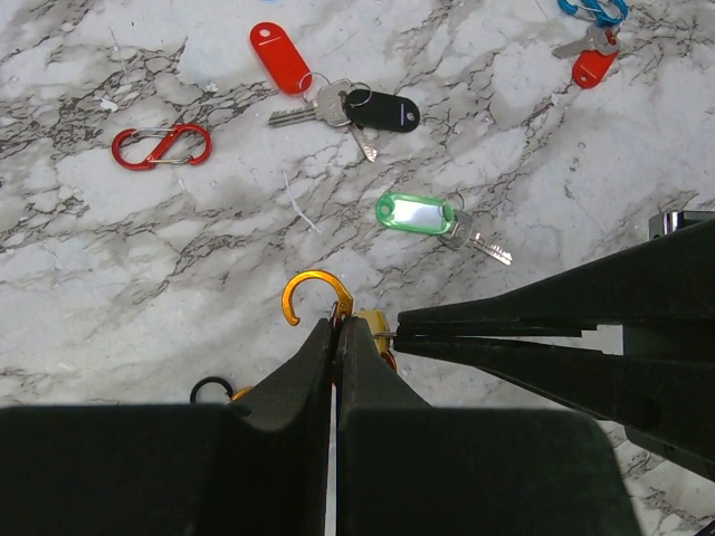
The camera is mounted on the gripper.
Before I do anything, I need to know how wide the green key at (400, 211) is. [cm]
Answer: Probably around 2.3cm.
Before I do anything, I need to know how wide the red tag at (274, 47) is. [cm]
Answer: Probably around 2.1cm.
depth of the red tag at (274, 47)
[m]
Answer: It's 0.255m away.
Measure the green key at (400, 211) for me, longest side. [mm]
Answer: Maybe 49mm.
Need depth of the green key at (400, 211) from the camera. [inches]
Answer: Approximately 10.4in.
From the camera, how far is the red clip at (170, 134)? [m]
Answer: Somewhere near 0.235m.
